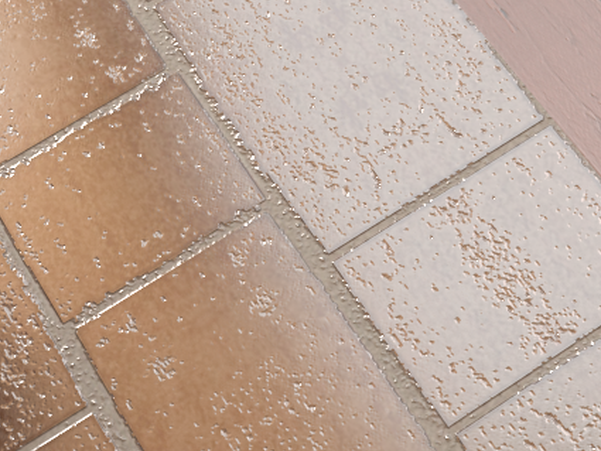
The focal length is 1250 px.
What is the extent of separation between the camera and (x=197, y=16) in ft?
6.63

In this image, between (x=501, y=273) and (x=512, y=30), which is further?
(x=512, y=30)

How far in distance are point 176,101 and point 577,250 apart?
65 centimetres

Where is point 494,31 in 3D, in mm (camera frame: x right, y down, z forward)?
(308, -310, 2019)

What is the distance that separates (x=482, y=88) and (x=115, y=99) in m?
0.58

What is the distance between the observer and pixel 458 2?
2.04 meters

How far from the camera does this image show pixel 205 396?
1.82 m

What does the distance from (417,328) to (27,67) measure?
0.74 m

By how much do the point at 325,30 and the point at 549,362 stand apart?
0.62 meters

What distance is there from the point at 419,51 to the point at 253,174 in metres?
0.34

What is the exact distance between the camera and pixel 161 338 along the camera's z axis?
185cm

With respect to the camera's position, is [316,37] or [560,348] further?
[316,37]

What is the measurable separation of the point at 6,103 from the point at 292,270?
0.53 metres

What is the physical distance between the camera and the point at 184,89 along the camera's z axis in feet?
6.48

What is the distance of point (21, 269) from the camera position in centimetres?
188

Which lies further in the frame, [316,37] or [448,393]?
[316,37]

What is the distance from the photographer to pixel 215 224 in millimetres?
1906

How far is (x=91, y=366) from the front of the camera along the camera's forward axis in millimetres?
1831

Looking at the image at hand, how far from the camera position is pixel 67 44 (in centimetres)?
200

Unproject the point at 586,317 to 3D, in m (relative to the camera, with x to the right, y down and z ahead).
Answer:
(0.41, 0.13, 1.87)

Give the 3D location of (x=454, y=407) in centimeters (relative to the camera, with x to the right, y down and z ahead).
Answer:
(22, 26, 183)
